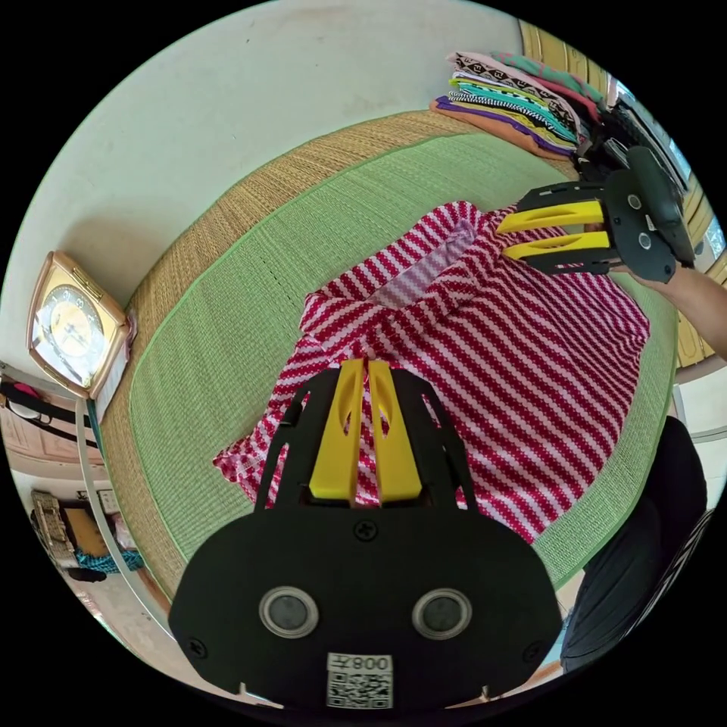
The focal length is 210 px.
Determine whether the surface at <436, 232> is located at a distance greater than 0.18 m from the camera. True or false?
True.
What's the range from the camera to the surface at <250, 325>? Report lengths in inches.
11.5
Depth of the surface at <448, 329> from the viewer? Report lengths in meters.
0.221
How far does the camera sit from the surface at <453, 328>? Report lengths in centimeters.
22.1
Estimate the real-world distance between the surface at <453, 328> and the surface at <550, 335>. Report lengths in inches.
5.1
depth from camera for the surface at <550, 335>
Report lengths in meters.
0.202
